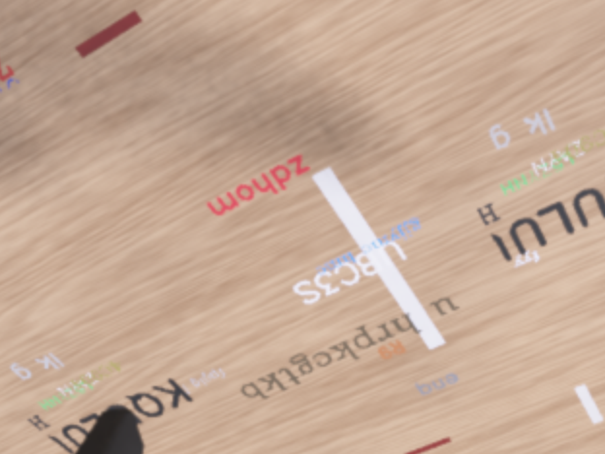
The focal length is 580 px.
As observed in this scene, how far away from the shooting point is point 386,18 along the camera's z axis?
0.158 meters

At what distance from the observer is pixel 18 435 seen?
0.867 feet

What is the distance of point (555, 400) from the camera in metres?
0.227

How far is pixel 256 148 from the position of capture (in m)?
0.184

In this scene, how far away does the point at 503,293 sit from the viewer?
0.202m

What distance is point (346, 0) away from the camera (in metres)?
0.157

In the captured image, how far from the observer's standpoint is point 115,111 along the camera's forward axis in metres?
0.183

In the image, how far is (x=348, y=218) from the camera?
0.633 feet

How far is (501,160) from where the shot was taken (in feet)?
0.576
